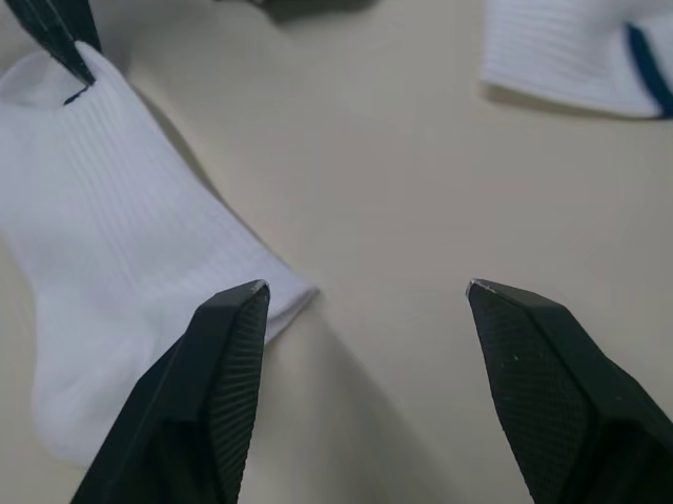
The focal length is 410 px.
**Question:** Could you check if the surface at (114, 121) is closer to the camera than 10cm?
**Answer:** No

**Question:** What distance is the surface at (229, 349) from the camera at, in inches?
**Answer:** 3in

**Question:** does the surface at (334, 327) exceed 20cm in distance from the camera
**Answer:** No

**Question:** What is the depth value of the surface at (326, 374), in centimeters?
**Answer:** 12cm

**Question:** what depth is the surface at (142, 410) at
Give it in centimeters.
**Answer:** 6cm

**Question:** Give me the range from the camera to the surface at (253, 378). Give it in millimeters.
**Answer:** 89mm

